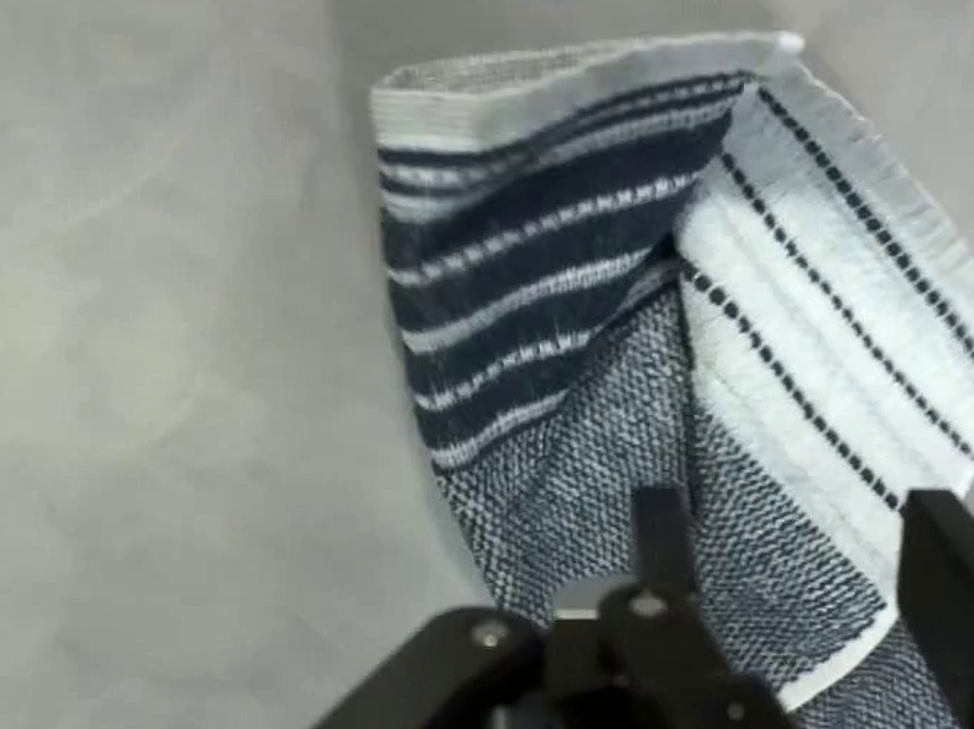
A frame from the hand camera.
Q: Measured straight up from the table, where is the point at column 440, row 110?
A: It's 50 millimeters up.
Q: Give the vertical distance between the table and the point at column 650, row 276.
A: Its height is 23 millimeters.
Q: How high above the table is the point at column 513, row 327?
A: It's 36 millimeters up.
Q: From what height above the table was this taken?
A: It's 348 millimeters up.
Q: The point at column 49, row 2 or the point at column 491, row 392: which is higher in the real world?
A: The point at column 491, row 392 is higher.
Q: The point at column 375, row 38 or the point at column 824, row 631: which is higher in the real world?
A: The point at column 824, row 631 is higher.
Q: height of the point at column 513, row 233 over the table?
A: It's 41 millimeters up.
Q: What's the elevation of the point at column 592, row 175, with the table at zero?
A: It's 41 millimeters up.
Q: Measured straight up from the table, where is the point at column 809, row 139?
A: Its height is 28 millimeters.
